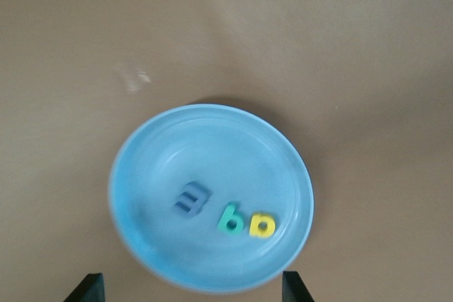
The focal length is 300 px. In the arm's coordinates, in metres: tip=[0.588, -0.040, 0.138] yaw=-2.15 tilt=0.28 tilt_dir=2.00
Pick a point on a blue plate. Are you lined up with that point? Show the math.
Blue plate: pixel (212, 193)
Spot straight below the gripper: (224, 180)
Error right in the image ≈ -0.013 m
Error up in the image ≈ -0.015 m
Image right, in the arm's axes = (cos(yaw), sin(yaw)) = (cos(-2.15), sin(-2.15)) = (-0.547, -0.837)
Image up, in the arm's axes = (-sin(yaw), cos(yaw)) = (0.837, -0.547)
Move = error right · image right + error up · image up = -0.013 · (-0.547, -0.837) + (-0.015) · (0.837, -0.547) = (-0.005, 0.019) m
New position = tip + move = (0.588, -0.040) + (-0.005, 0.019) = (0.583, -0.021) m
Distance to move = √((-0.005)² + 0.019²) = 0.01965 m
Lined up (within 0.02 m)? 0.01965 < 0.02, so yes
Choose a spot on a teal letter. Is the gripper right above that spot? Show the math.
Teal letter: pixel (231, 222)
Spot straight below the gripper: (224, 180)
Error right in the image ≈ 0.007 m
Error up in the image ≈ -0.047 m
Image right, in the arm's axes = (cos(yaw), sin(yaw)) = (cos(-2.15), sin(-2.15)) = (-0.547, -0.837)
Image up, in the arm's axes = (-sin(yaw), cos(yaw)) = (0.837, -0.547)
Move = error right · image right + error up · image up = 0.007 · (-0.547, -0.837) + (-0.047) · (0.837, -0.547) = (-0.043, 0.020) m
New position = tip + move = (0.588, -0.040) + (-0.043, 0.020) = (0.545, -0.020) m
Distance to move = √((-0.043)² + 0.020²) = 0.047 m
Lined up (within 0.02 m)? 0.047 ≥ 0.02, so no
